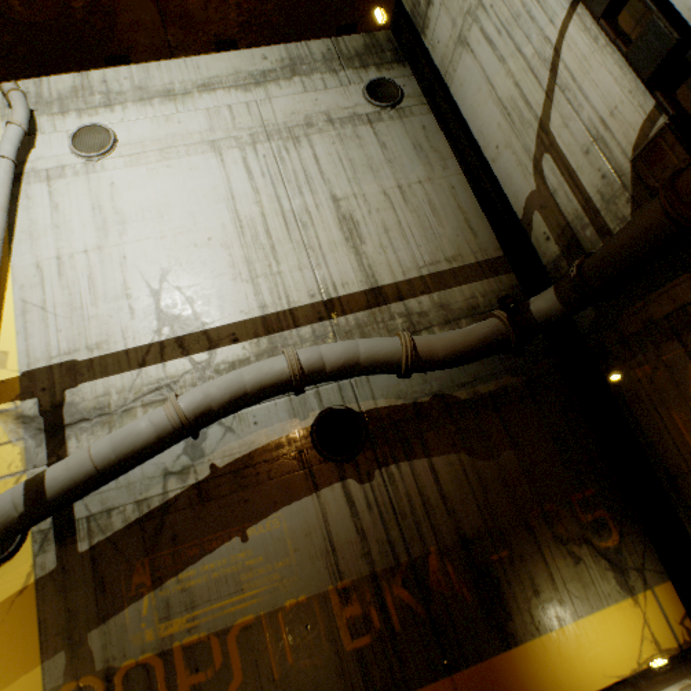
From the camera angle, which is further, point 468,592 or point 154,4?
point 468,592

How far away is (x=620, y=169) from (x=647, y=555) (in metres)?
5.29

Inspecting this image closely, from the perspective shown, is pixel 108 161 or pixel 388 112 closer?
pixel 108 161

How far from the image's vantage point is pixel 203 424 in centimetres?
534

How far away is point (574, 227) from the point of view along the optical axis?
649cm

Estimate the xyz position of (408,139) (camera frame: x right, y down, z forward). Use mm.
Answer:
(1225, -4067, 8712)

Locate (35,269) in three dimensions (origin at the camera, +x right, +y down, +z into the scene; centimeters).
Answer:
(-500, -123, 699)

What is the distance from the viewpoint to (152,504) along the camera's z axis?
19.5ft

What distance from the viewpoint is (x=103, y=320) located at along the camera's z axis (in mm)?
6799

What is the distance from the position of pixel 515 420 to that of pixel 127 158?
26.5 feet

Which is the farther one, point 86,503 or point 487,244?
point 487,244

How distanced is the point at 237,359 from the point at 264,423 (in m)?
1.08

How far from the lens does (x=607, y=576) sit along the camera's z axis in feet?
20.3

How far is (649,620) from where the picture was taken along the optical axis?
6.03 m

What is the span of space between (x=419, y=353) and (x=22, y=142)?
26.3 ft

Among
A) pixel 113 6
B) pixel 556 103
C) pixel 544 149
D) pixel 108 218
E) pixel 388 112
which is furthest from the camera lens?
pixel 388 112

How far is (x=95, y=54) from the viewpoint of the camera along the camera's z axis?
352 centimetres

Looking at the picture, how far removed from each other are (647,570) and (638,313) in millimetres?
3623

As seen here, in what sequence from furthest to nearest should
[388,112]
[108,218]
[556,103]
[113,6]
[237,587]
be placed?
[388,112], [108,218], [556,103], [237,587], [113,6]

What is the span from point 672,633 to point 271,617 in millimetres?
5353

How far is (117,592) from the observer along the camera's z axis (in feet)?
18.2

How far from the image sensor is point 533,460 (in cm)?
666

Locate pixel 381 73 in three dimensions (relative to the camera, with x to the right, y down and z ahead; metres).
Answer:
(0.76, -5.75, 9.31)
